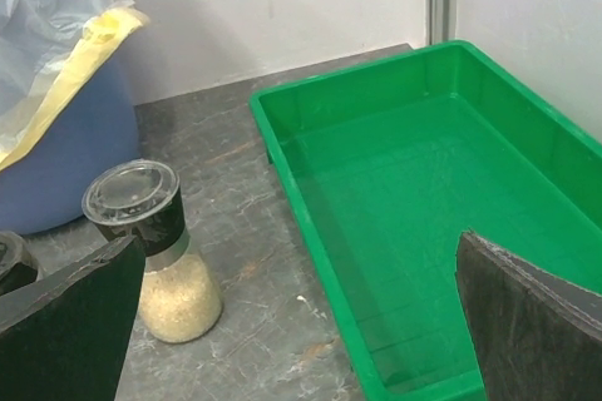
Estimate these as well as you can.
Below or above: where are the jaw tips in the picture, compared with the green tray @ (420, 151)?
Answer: below
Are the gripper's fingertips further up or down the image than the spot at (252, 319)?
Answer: up
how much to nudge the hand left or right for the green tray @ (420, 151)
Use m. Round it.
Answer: right 0.12
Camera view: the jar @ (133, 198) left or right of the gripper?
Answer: left
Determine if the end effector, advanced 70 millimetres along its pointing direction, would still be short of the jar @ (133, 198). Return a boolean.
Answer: true
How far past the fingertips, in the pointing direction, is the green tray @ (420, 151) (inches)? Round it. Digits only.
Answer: 11
